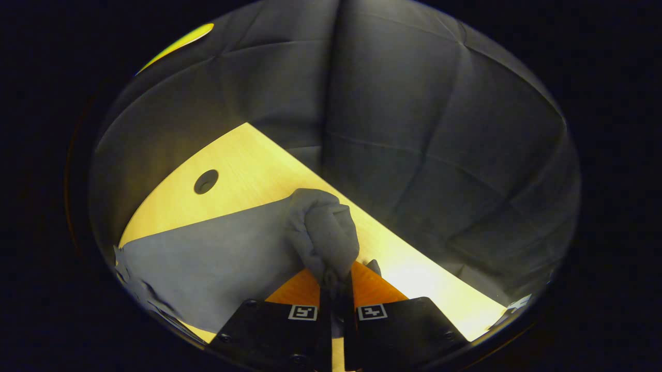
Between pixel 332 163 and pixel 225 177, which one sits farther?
pixel 332 163

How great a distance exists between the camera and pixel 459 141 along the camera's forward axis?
0.30 meters

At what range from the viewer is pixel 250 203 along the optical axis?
217mm

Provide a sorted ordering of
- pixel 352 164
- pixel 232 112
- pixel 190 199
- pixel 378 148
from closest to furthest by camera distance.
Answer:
pixel 190 199, pixel 232 112, pixel 378 148, pixel 352 164

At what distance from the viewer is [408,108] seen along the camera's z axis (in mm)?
307

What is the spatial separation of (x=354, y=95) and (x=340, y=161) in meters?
0.23

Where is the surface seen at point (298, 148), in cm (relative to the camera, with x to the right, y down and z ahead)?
(-10.1, -14.4, 48.1)

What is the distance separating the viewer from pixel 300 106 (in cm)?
36.3

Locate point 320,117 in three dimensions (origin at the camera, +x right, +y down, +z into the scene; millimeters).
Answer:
(-33, -235, 426)

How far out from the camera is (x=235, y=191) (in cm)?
22.9

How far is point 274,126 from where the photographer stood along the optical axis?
38.2 centimetres

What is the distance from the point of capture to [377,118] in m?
0.36

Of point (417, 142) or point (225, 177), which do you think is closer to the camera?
point (225, 177)

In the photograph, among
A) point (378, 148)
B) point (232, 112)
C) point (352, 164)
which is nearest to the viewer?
point (232, 112)

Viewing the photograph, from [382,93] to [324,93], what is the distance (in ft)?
0.49

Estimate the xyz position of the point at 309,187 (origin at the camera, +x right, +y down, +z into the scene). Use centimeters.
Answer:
(-3.1, -0.5, 22.9)

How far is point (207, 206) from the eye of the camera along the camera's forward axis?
0.21 meters

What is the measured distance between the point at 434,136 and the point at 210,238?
0.50m

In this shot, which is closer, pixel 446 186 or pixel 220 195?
pixel 220 195

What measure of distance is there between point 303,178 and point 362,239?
0.13 m

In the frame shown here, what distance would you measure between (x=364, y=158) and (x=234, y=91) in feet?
1.27

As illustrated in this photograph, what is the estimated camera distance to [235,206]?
213 millimetres

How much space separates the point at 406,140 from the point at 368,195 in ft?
0.79
